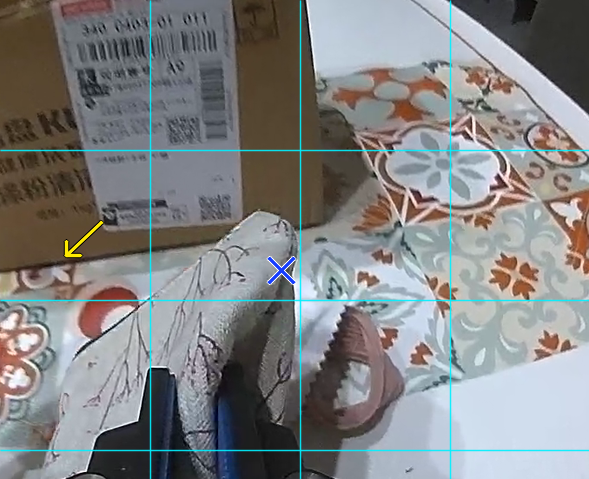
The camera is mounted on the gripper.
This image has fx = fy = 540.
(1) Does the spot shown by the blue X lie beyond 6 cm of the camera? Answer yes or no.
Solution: yes
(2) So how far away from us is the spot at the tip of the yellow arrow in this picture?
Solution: Somewhere near 27.9 cm.
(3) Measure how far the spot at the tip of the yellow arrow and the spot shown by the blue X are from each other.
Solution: Around 19.2 cm.
